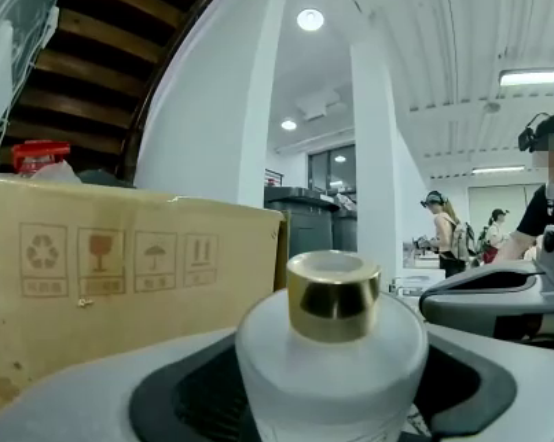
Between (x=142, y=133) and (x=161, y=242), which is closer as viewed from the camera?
(x=161, y=242)

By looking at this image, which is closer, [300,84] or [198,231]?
[198,231]

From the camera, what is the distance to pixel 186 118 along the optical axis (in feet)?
3.24

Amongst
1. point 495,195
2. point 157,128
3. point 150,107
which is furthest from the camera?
point 495,195

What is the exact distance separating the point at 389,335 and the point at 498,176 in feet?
21.58

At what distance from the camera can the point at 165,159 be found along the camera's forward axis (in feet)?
3.73

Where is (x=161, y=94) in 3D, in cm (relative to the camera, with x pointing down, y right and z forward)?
(-109.1, -104.5, 161.8)

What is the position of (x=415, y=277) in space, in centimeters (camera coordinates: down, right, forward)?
(44.1, 104.0, 130.9)

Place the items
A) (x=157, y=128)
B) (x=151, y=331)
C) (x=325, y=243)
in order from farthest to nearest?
(x=157, y=128) → (x=325, y=243) → (x=151, y=331)

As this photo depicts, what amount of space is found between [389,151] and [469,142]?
3.26m

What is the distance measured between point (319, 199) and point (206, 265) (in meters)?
0.73

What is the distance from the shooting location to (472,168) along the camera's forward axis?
3134 millimetres

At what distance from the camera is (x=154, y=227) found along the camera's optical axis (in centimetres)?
23.0

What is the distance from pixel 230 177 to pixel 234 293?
39.0cm

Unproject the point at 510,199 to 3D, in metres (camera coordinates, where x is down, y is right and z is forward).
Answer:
(-0.634, 5.836, 3.201)

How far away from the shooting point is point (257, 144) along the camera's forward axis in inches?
25.04

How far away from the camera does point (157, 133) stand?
1402 mm

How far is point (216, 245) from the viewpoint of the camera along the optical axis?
0.960ft

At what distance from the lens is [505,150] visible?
2420mm

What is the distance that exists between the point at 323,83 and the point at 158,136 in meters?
4.19

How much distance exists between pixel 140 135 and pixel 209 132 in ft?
5.42

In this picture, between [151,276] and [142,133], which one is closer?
[151,276]

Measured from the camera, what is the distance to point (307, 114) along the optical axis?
5.51 meters
